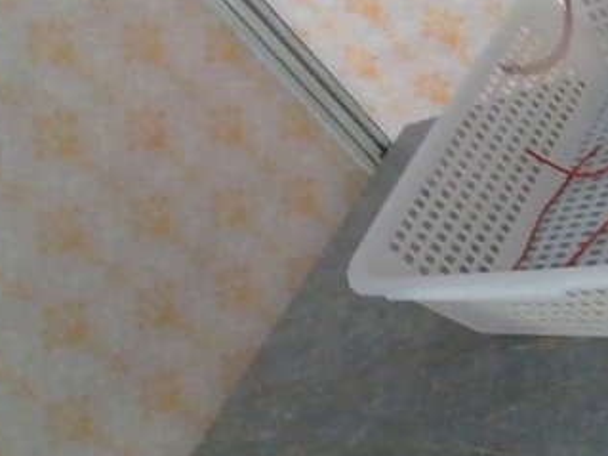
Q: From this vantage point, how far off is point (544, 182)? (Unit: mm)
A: around 587 mm
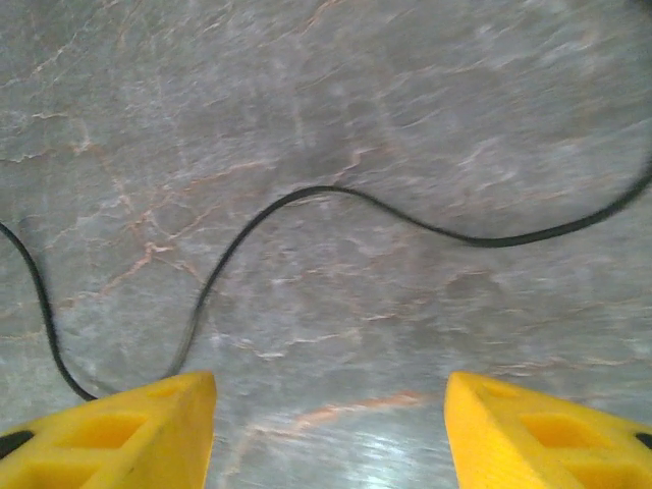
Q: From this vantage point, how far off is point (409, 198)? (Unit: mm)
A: around 152 mm
